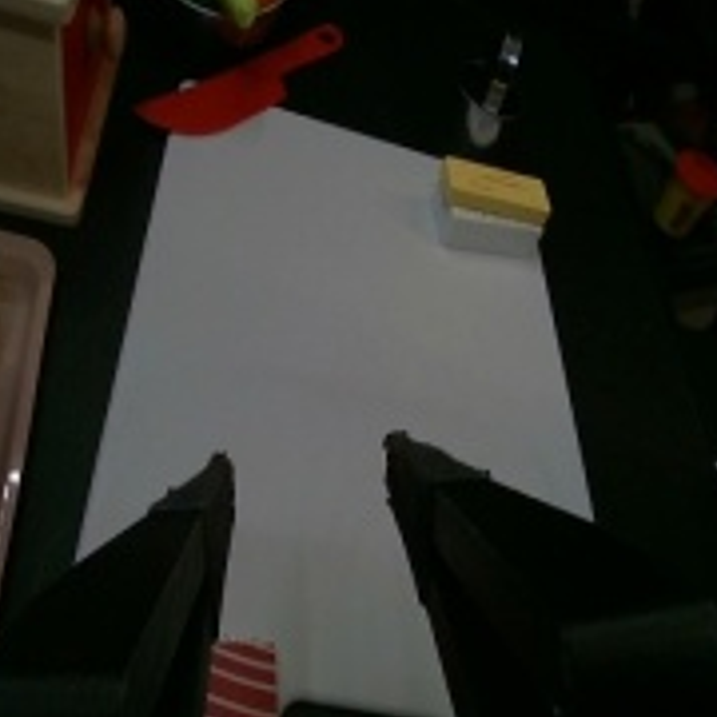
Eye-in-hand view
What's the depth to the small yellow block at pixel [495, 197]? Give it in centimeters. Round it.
42 cm

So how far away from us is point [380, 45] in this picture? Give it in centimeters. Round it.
52 cm

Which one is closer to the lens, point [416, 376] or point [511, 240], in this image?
point [416, 376]

